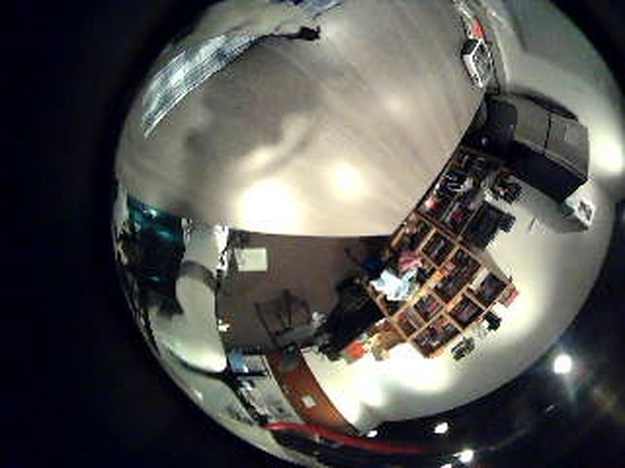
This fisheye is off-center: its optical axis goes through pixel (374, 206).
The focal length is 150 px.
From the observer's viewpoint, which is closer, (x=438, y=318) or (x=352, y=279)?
(x=438, y=318)

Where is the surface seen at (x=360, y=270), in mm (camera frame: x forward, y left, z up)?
(2133, 225, -984)

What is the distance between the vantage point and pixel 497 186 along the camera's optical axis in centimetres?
145.1

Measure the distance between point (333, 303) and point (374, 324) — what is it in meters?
0.813

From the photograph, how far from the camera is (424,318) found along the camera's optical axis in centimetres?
158.8

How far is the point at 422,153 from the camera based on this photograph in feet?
1.390

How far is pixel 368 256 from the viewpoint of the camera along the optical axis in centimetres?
205.2

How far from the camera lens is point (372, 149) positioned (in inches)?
12.51

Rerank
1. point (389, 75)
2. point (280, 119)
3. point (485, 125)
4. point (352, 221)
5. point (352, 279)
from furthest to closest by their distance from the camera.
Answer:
point (352, 279) → point (485, 125) → point (352, 221) → point (389, 75) → point (280, 119)

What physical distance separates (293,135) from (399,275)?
4.566ft

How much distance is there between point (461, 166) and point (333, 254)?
6.885 feet

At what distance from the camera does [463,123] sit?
1.572ft

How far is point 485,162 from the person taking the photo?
1751 mm

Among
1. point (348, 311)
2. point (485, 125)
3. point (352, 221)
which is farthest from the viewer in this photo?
point (348, 311)

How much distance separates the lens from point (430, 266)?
1840 mm

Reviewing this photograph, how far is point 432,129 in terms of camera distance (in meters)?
0.397

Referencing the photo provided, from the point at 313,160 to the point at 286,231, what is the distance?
16.6cm

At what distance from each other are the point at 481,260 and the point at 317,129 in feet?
6.250

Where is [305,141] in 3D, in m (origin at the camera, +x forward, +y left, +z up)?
(0.230, 0.122, 0.114)

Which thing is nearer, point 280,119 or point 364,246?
point 280,119

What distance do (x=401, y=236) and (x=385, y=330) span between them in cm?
148.2

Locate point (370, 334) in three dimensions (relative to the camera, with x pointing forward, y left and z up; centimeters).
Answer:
(174.6, 7.3, -192.7)

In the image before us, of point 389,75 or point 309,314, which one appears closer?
point 389,75
